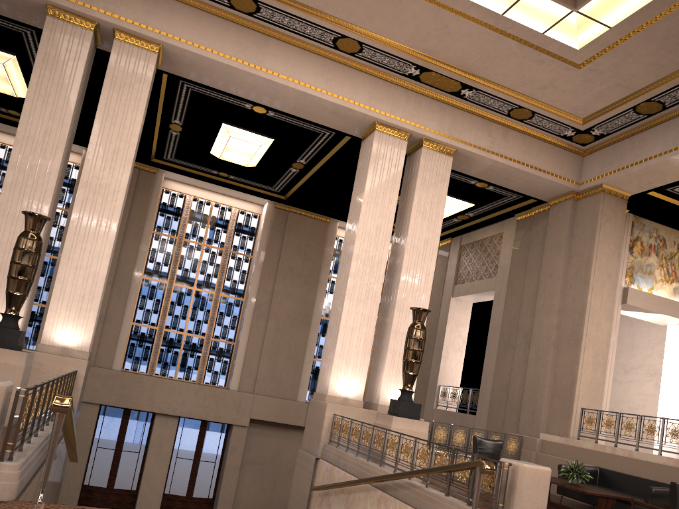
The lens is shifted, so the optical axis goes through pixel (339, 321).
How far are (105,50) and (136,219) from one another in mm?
6154

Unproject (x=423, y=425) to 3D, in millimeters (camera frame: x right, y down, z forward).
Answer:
(1351, 1669, 9406)

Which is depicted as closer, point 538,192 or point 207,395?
point 538,192

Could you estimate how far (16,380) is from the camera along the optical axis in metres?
7.43

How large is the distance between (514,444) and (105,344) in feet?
34.9

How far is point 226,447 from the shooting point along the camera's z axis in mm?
16601

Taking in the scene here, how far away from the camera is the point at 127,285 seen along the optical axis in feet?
51.9

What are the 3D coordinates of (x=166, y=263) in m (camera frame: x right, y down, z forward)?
(-4.97, -1.67, 16.81)

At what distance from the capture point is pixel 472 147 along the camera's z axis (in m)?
11.7

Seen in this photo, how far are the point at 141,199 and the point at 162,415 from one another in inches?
234

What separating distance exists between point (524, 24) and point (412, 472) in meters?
7.15

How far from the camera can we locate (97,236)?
30.7 feet

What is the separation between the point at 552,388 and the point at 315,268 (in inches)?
318

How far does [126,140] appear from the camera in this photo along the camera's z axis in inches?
377

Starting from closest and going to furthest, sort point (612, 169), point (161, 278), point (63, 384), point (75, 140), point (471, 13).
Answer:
1. point (63, 384)
2. point (471, 13)
3. point (612, 169)
4. point (75, 140)
5. point (161, 278)

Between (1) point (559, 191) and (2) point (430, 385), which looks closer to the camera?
(1) point (559, 191)

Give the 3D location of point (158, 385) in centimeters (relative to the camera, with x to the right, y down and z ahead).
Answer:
(-483, 171, 1562)

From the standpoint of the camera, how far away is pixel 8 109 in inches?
564

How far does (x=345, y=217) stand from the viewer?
57.5 ft

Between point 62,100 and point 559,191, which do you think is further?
point 559,191

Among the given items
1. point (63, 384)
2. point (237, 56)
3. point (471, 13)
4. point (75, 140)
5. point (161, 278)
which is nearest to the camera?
point (63, 384)

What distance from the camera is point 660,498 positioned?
822cm

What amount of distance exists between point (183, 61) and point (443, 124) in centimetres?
498
